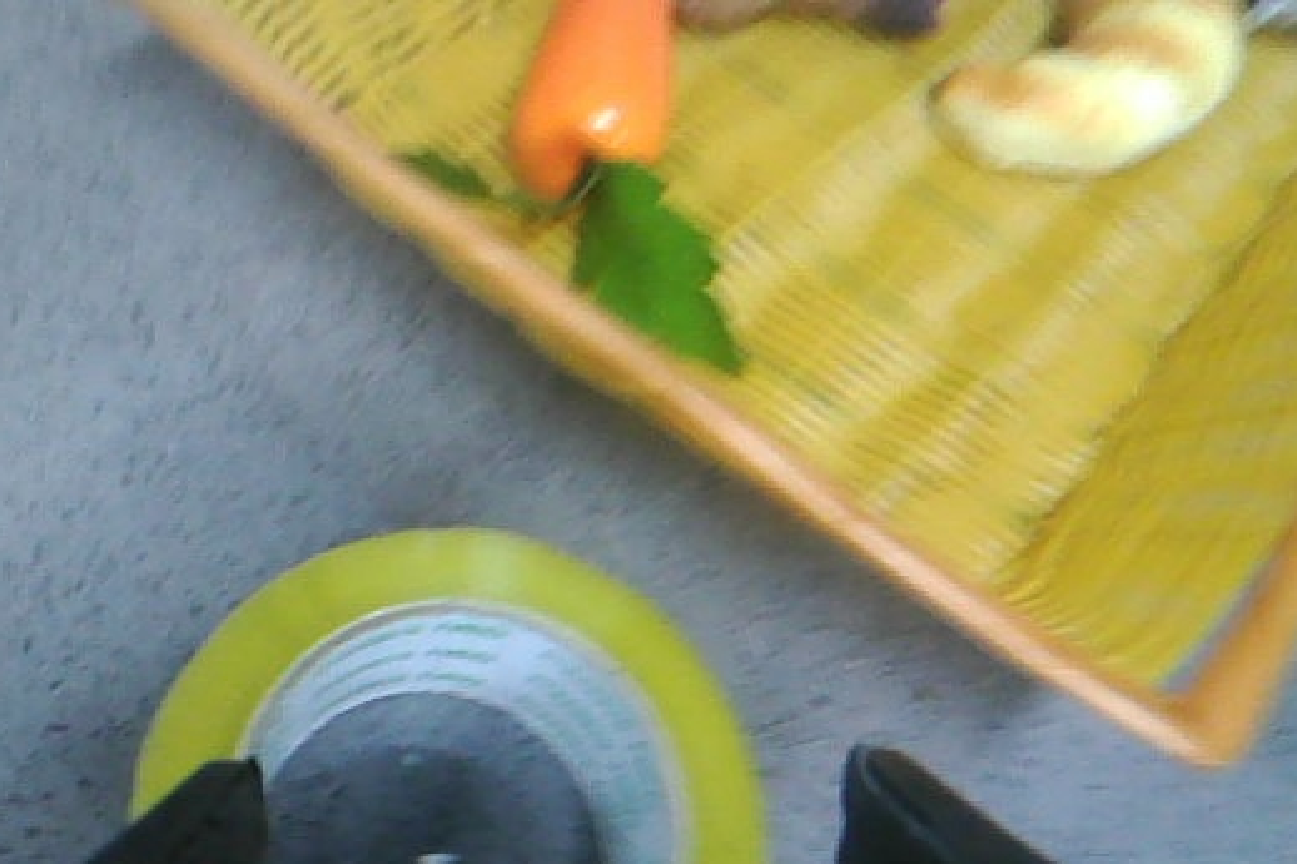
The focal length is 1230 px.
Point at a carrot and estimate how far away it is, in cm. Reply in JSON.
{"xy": [594, 101], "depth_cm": 30.7}
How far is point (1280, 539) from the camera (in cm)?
27.1
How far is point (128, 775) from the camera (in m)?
0.256
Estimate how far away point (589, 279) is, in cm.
28.9
